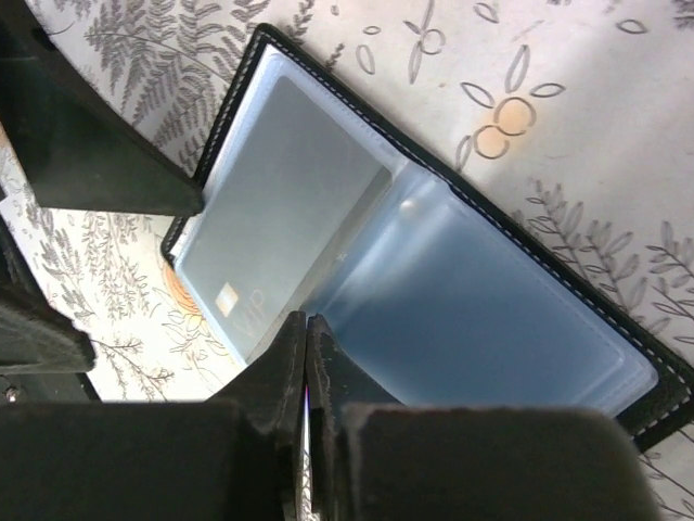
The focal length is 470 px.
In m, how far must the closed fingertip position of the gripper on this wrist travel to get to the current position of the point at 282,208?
0.038

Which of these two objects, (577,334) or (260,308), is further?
(260,308)

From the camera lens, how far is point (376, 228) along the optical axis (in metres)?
0.134

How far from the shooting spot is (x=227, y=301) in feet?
0.566

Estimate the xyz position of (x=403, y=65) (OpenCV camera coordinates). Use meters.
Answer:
(0.016, -0.055, 0.134)

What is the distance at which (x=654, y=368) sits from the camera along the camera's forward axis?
10.6 centimetres

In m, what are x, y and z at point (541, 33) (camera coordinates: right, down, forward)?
(0.046, -0.054, 0.115)

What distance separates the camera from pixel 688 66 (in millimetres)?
101

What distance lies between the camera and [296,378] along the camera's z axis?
9.0cm

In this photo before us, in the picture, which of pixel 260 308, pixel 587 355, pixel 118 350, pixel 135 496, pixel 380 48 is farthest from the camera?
pixel 118 350

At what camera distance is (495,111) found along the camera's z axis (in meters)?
0.122

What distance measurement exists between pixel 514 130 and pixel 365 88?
46 millimetres

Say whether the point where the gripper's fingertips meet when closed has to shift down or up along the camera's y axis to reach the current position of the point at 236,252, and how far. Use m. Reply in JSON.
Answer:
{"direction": "up", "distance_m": 0.023}

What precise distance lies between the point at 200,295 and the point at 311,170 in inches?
2.87

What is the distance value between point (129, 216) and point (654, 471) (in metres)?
0.214

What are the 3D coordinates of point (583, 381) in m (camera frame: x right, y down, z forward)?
(0.054, 0.028, 0.112)

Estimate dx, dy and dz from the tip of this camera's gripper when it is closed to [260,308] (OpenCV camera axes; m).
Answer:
(-0.018, -0.003, 0.013)

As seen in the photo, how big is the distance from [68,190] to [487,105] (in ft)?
0.519

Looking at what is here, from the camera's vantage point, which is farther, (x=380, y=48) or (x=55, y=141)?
(x=55, y=141)

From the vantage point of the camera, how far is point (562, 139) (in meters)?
0.115

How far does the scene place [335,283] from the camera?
142 mm

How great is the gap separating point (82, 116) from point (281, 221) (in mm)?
82

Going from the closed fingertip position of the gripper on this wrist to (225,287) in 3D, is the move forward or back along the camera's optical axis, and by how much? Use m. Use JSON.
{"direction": "forward", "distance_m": 0.024}

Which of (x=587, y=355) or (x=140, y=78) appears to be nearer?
(x=587, y=355)

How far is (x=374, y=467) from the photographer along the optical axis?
31mm

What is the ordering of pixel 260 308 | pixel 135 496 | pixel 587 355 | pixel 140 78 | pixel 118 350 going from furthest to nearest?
pixel 118 350 → pixel 140 78 → pixel 260 308 → pixel 587 355 → pixel 135 496

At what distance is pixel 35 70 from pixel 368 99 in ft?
0.379
